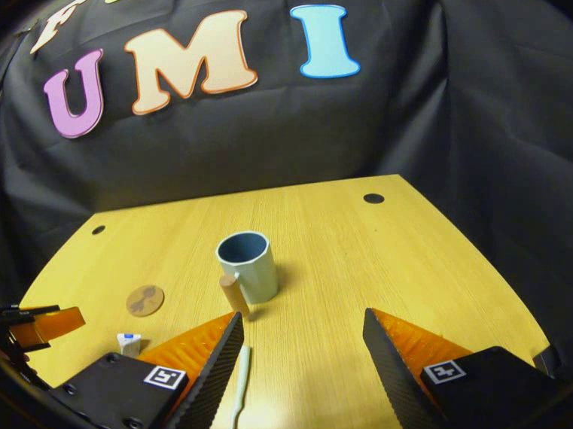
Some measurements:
(1) Which direction in the image, down or up, should the light blue cup at pixel [245, 254] be moved toward the white toothpaste tube at pixel [128, 339]?
Solution: down
(2) Does moving the light blue cup at pixel [245, 254] to where the white toothpaste tube at pixel [128, 339] is mean moving it farther from the camera or closer to the camera?
Solution: closer
(3) Is the light blue cup at pixel [245, 254] slimmer than 140 millimetres?
Solution: yes
(4) Taking the coaster at pixel [144, 301] as the reference, is the white toothpaste tube at pixel [128, 339] closer or farther from the camera's point of view?
Solution: closer
(5) In the photo, is the light blue cup at pixel [245, 254] further right or further left than the coaster at pixel [144, 301]?
Solution: right
